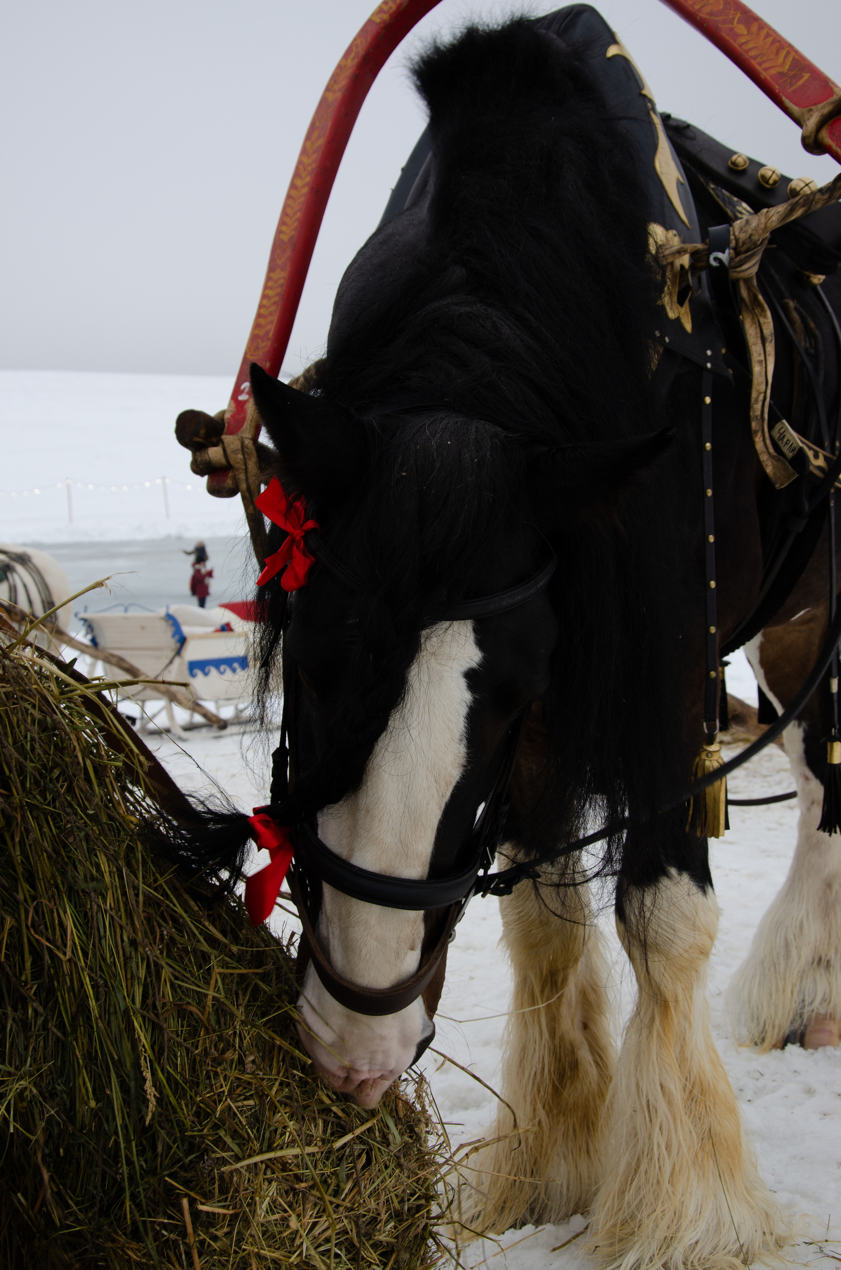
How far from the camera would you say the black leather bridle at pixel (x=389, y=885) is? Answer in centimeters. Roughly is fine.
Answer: 88
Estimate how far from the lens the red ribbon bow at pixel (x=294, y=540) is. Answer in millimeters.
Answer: 965
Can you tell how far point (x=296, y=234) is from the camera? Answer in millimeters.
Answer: 1447
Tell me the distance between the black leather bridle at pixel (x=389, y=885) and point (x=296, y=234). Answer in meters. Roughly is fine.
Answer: 0.99
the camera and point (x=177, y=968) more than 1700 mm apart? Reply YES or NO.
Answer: NO
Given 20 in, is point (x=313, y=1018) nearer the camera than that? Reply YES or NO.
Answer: NO
